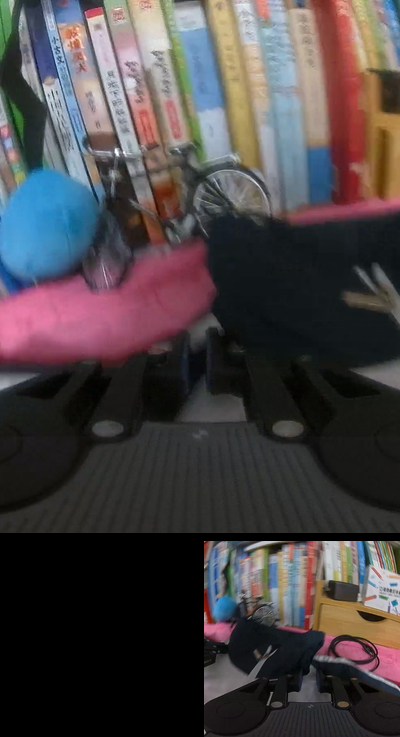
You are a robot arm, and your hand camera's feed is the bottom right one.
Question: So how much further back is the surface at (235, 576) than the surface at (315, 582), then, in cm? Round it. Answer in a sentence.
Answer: Measured from the camera, the surface at (235, 576) sits behind the surface at (315, 582) by 4 centimetres.

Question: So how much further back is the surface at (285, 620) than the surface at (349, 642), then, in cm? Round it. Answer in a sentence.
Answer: Measured from the camera, the surface at (285, 620) sits behind the surface at (349, 642) by 8 centimetres.

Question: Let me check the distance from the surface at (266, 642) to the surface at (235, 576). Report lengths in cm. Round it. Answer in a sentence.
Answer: The surface at (266, 642) and the surface at (235, 576) sit about 24 centimetres from each other.

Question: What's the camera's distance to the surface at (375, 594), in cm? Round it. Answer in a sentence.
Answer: Measured from the camera, the surface at (375, 594) is 18 centimetres away.

